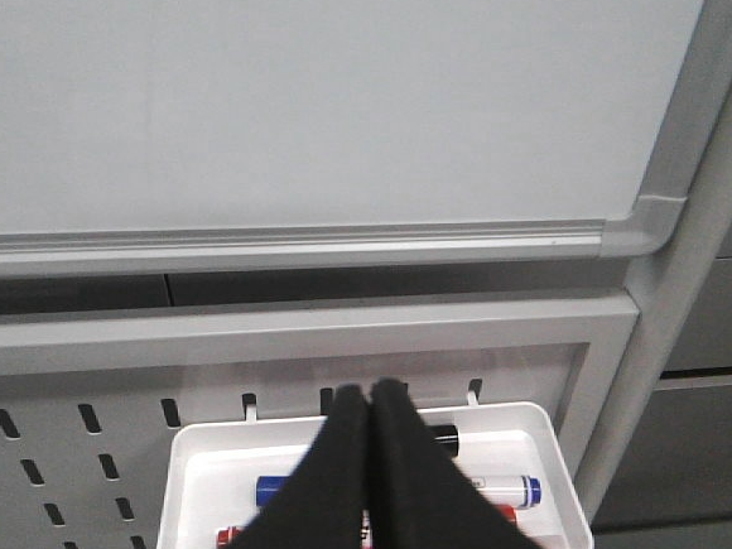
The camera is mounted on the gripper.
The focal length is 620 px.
**What's the distance from my viewpoint to the perforated panel at (81, 465)? Reply in plain English.**
0.35 metres from the camera.

**What's the distance from my viewpoint to the white tray at (559, 477)? Reply in plain English.**
0.31 metres from the camera.

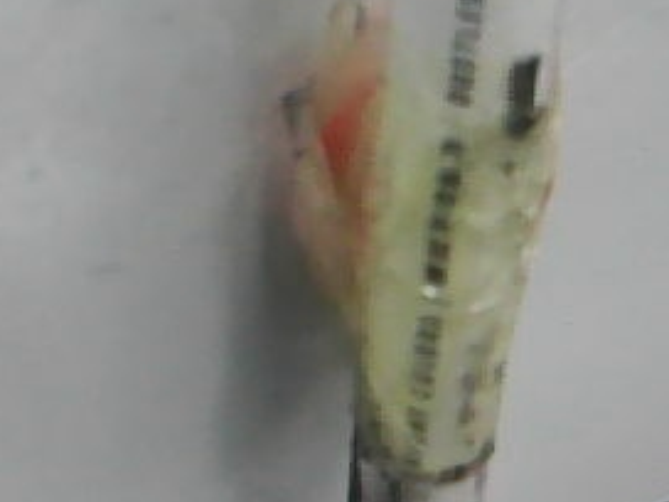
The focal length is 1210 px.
**What's the distance from my viewpoint to the point at (360, 367)? Reply in plain English.**
0.12 metres from the camera.

**What's the distance from my viewpoint to the marker at (453, 203)? Reply in plain English.**
0.11 metres from the camera.

